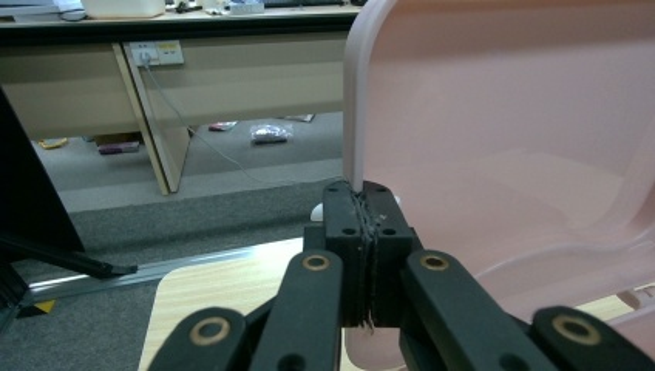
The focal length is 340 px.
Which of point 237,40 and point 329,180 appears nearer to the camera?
point 237,40

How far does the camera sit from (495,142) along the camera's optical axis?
18.0 centimetres

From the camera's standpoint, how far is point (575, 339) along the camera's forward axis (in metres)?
0.053

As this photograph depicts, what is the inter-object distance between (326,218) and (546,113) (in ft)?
0.526

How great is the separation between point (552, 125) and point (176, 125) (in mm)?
1442

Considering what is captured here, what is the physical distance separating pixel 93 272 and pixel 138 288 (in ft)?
0.499

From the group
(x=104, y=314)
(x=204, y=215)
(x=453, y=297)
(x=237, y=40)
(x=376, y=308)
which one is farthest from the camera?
(x=204, y=215)

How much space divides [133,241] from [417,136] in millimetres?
1399

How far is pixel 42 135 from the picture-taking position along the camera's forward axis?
130.2 centimetres

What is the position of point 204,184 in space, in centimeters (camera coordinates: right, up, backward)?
(-59.2, 0.6, -161.8)

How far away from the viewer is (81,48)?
116.2 cm

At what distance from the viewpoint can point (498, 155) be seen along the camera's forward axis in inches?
7.20

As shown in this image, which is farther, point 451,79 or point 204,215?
point 204,215

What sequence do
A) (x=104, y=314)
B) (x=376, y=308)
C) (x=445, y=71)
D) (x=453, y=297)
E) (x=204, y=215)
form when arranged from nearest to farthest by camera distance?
(x=453, y=297) < (x=376, y=308) < (x=445, y=71) < (x=104, y=314) < (x=204, y=215)

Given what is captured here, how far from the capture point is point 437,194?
0.178 meters

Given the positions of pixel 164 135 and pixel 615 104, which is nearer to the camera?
pixel 615 104

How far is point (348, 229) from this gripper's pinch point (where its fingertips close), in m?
0.031

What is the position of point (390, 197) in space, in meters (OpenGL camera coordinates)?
(0.019, -0.003, -0.100)

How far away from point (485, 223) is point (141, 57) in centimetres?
136.0

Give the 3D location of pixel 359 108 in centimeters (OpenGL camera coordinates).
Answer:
(1.0, 2.3, -10.0)

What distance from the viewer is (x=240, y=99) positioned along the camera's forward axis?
54.96 inches

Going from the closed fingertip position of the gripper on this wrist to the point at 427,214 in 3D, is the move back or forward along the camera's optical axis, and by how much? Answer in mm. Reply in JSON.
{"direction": "forward", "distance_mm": 66}

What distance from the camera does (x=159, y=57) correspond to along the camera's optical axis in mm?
1221

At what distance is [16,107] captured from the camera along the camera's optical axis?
1224 mm

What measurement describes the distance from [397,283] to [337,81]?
144.2 cm

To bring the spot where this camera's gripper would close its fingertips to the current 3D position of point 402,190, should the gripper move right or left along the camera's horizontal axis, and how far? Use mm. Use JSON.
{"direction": "right", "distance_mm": 29}

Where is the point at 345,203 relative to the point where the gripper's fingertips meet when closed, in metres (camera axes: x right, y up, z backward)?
(-0.004, 0.002, 0.017)
